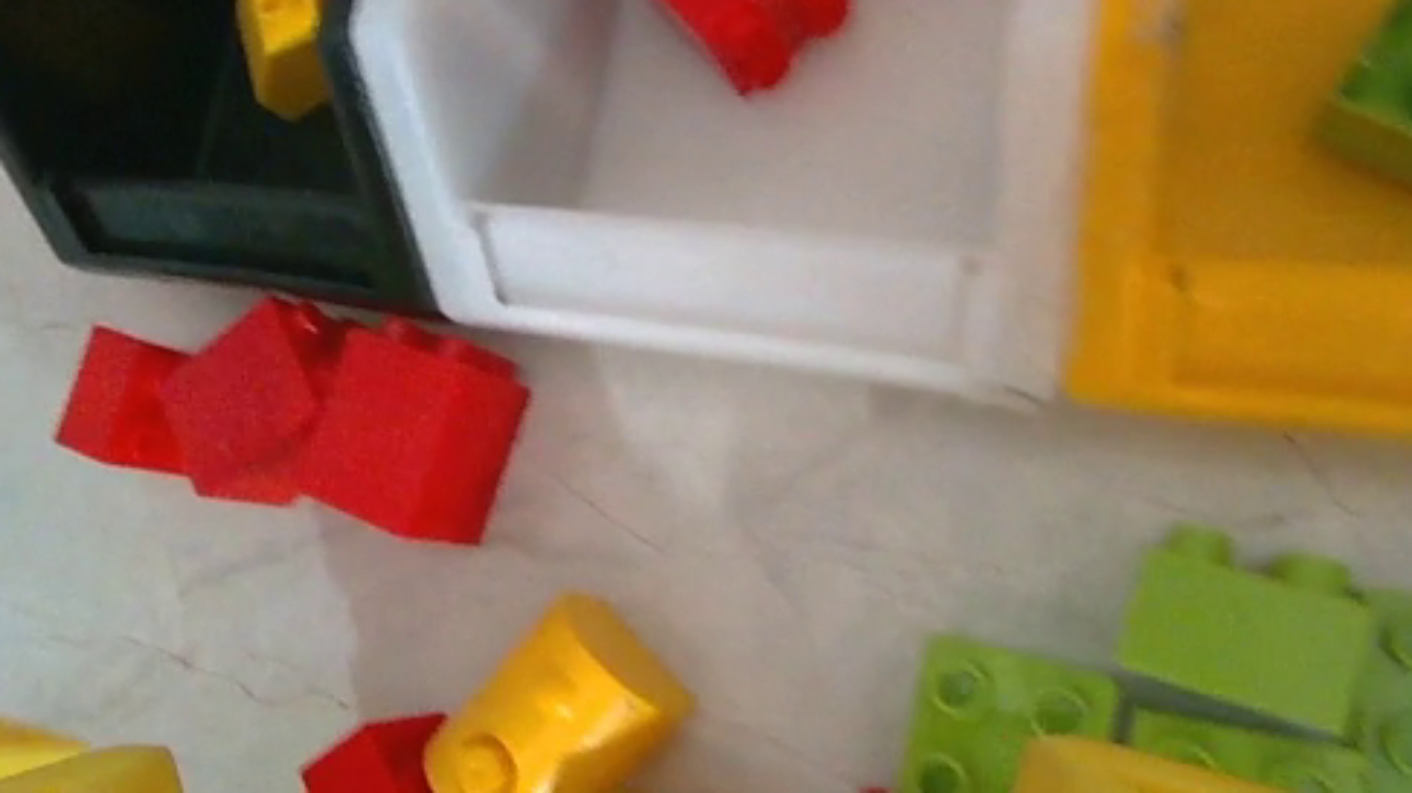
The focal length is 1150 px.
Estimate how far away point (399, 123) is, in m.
0.209
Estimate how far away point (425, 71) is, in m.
0.206
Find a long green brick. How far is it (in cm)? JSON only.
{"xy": [1271, 643], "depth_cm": 16.7}
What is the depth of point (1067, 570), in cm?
20.9
